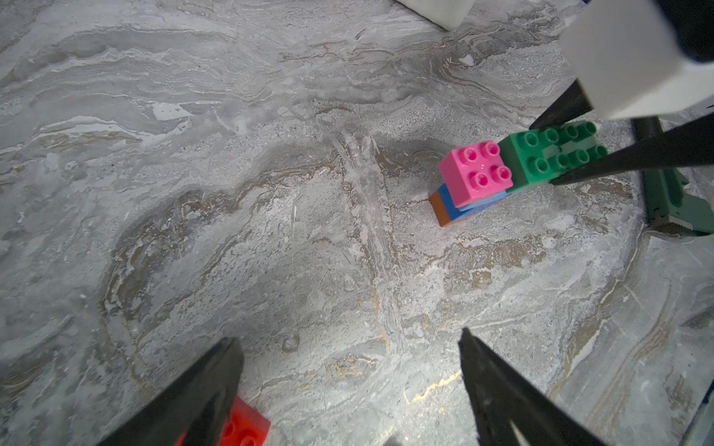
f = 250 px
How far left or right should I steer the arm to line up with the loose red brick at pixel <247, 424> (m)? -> Left 0.067 m.
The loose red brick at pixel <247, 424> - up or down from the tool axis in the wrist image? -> Down.
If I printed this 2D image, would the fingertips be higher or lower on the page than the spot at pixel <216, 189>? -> Lower.
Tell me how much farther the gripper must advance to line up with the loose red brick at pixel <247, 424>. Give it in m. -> ~0.023 m.
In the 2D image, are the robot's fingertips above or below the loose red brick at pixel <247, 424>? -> Above.
